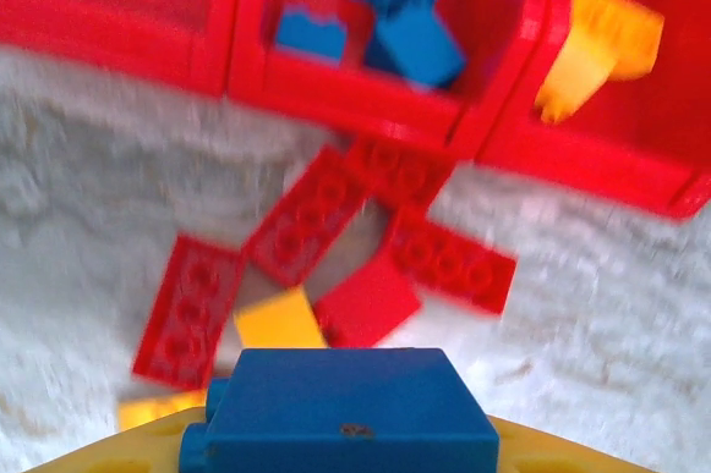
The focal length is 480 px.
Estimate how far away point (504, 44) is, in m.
0.198
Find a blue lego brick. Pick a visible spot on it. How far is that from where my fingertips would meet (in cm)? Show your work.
Where the fingertips would meet: pixel (332, 437), depth ≈ 9.3 cm
Blue lego brick: pixel (337, 449), depth ≈ 5.7 cm
Ahead = object depth - fingertip depth = 5.7 - 9.3 = -3.6 cm
Right of the fingertips ≈ 0.0 cm
Down from the fingertips ≈ -1.2 cm
Distance = √(ahead² + right² + down²) = √((-3.6)² + 0.0² + (-1.2)²) = 3.8 cm
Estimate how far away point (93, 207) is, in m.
0.229
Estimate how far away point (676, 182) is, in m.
0.233
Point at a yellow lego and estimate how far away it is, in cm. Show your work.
Pixel: (279, 323)
Edges: (244, 345), (313, 316)
Size in the image = √((313 - 244)² + (345 - 316)²) = 75 px
Physical size ≈ 3.1 cm
Distance = focal length · physical size / size in the image = 480 · 3.1 / 75 = 19.8 cm
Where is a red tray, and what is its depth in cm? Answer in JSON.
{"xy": [584, 152], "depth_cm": 22.5}
